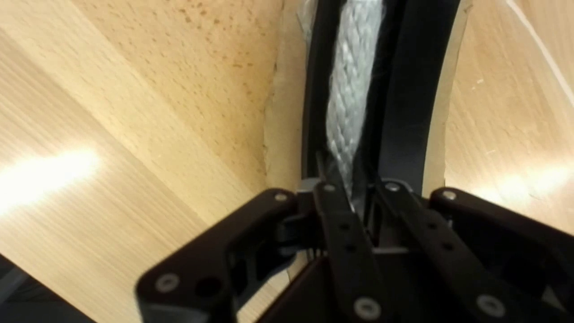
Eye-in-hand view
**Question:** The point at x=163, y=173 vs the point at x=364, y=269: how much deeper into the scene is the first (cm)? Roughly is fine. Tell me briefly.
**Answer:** 16 centimetres behind.

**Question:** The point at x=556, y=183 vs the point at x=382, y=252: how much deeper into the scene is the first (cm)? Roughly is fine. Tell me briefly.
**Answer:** 18 centimetres behind.

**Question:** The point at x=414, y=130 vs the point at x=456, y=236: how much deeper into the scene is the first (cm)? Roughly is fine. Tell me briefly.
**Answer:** 7 centimetres behind.

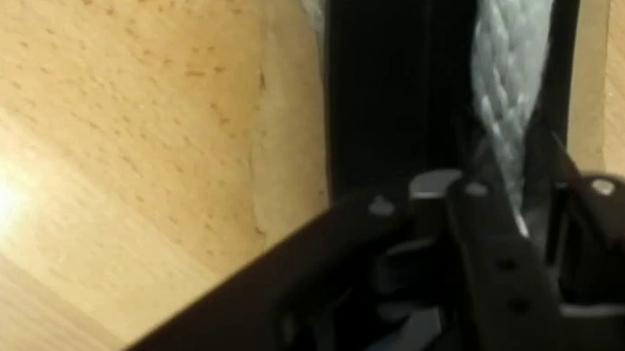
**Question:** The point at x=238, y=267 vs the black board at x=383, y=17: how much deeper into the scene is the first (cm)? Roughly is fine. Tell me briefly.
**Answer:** 10 centimetres behind.

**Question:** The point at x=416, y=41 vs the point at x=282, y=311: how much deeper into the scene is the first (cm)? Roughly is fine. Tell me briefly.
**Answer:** 5 centimetres behind.

